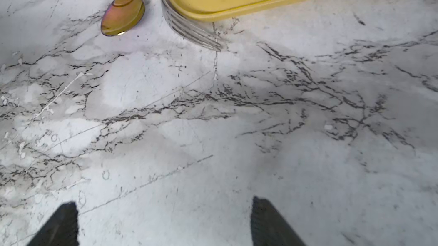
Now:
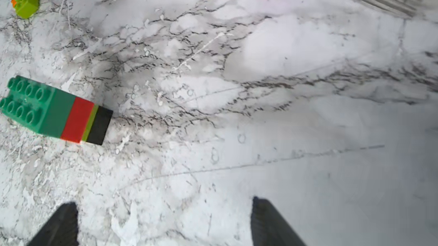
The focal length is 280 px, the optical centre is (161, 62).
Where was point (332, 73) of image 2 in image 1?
[172, 101]
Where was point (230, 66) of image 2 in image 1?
[91, 105]
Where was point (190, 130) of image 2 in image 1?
[56, 178]
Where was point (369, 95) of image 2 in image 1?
[199, 115]
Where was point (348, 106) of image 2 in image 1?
[186, 127]
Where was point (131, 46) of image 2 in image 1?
out of view
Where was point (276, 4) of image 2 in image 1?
[126, 43]
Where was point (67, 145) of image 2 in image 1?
out of view
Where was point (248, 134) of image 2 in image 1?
[111, 169]
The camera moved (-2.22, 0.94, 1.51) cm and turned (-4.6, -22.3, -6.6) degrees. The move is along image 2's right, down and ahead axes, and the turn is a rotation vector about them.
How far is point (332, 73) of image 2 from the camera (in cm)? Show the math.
Same point in image 1: (172, 101)
Lens distortion: small
Corrected for the turn = (172, 101) rotated by (4.6, 22.3, 6.6) degrees = (284, 88)
Disparity in x = 284 − 332 = -48 px
Pixels from centre = 284 − 161 = 123 px
Depth = (focal length × move right − pixels from centre × move ahead) / disparity = (280 × (-2.22) − 123 × 1.51) / (-48) = (-621.6 − 185.73) / (-48) = -807.33 / (-48) = 16.8 cm
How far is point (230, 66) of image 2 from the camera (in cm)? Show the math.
Same point in image 1: (91, 105)
Lens distortion: small
Corrected for the turn = (91, 105) rotated by (4.6, 22.3, 6.6) degrees = (199, 79)
Disparity in x = 199 − 230 = -31 px
Pixels from centre = 199 − 161 = 38 px
Depth = (focal length × move right − pixels from centre × move ahead) / disparity = (280 × (-2.22) − 38 × 1.51) / (-31) = (-621.6 − 57.38) / (-31) = -678.98 / (-31) = 21.9 cm
